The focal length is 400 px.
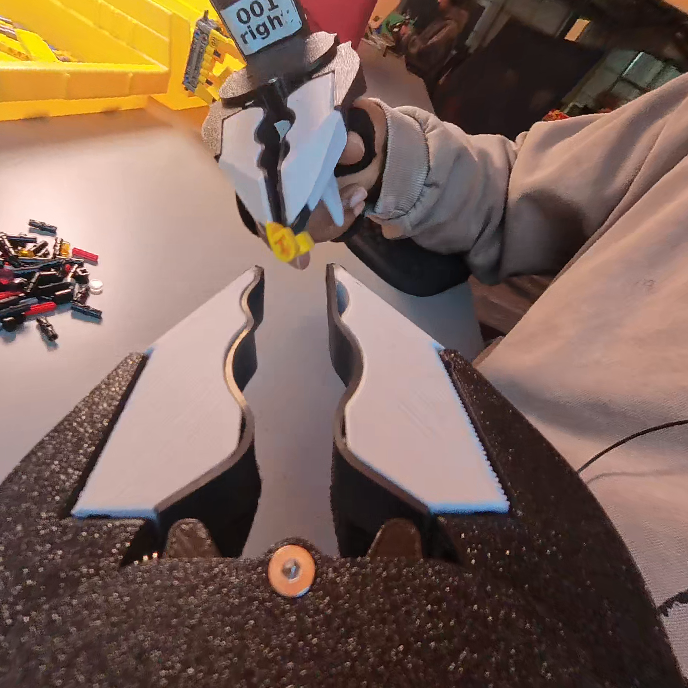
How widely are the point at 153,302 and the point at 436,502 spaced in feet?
0.771

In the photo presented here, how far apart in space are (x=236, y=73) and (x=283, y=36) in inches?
1.40

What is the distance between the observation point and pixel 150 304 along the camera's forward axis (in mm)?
248

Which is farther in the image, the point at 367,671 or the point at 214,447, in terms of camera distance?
the point at 214,447

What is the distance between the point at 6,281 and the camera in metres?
0.203

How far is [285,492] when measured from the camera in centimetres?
21.1

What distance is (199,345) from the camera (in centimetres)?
9.5

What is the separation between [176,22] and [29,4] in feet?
0.645

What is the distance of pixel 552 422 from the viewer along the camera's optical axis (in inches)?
10.41

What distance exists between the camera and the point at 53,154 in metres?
0.304

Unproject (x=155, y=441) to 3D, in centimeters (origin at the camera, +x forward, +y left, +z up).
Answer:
(7.2, 3.5, -1.8)

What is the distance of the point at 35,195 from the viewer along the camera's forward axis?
0.862 ft

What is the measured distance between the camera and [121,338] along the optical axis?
0.728 feet

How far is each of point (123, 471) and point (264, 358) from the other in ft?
0.656

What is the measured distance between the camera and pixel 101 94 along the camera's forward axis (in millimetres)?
349

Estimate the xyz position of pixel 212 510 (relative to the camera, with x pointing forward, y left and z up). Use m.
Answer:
(0.069, 0.023, -0.028)

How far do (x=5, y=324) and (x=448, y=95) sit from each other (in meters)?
1.473

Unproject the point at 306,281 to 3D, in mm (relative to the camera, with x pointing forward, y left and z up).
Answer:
(350, 35, 55)

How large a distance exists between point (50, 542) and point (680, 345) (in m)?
0.271
